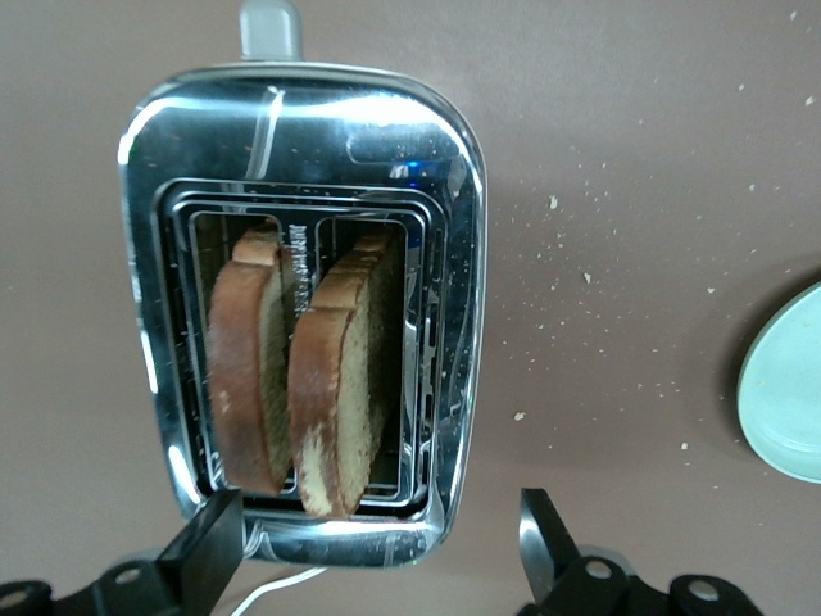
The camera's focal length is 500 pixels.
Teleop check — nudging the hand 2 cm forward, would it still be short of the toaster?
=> Yes.
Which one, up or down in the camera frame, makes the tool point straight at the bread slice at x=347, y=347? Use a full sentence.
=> In my own camera frame, to point at the bread slice at x=347, y=347 I have to go up.
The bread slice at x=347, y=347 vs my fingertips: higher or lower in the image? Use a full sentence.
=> The bread slice at x=347, y=347 is higher in the image.
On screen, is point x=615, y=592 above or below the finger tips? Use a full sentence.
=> Point x=615, y=592 appears below the finger tips in the picture.
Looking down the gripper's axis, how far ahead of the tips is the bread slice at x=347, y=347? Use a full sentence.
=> The axial distance from the jaws to the bread slice at x=347, y=347 is 2.9 cm.
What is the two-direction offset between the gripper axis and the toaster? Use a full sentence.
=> Getting the TCP in line with the toaster takes 2.3 cm to the left and 12.1 cm up.
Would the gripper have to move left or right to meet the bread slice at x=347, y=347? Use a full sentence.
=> Measured against the claw, the bread slice at x=347, y=347 lies left.
